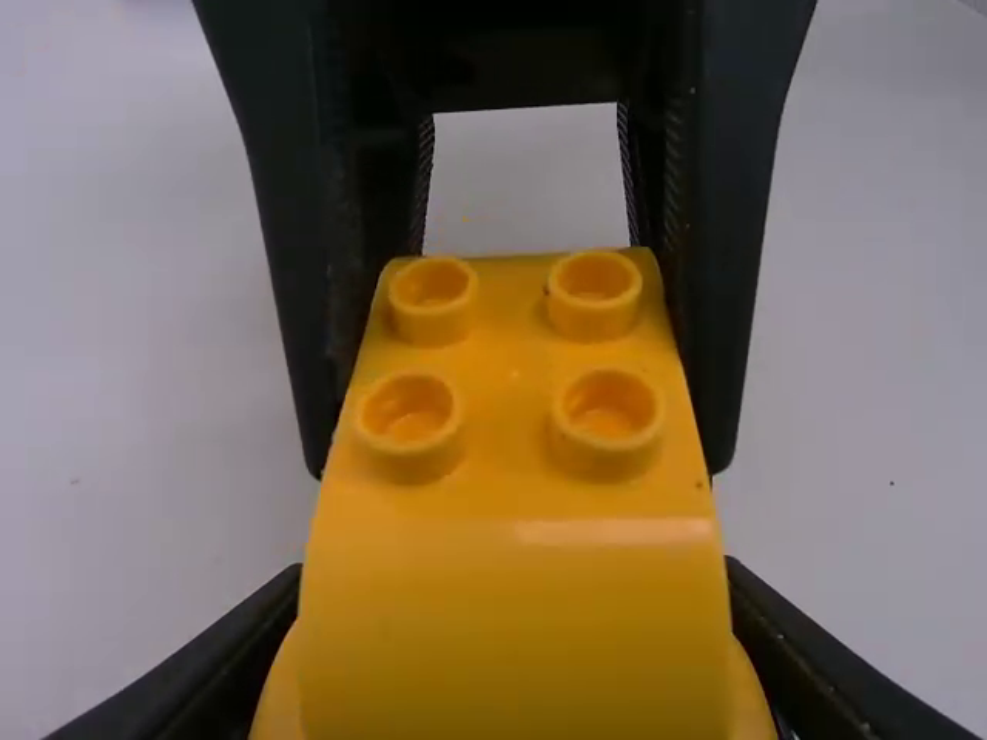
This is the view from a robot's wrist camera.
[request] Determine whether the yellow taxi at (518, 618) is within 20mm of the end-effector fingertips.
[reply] No.
